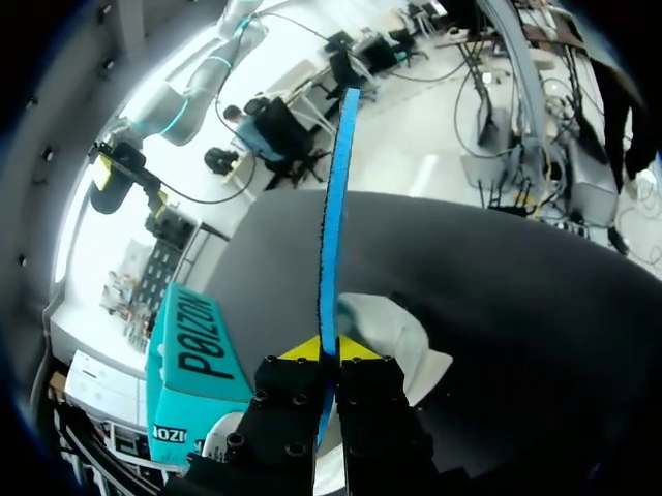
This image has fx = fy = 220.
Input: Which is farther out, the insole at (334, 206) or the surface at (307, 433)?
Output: the insole at (334, 206)
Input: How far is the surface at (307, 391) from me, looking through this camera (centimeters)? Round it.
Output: 7 centimeters
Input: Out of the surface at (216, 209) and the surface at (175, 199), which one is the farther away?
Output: the surface at (216, 209)
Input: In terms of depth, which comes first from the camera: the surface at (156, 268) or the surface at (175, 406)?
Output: the surface at (175, 406)
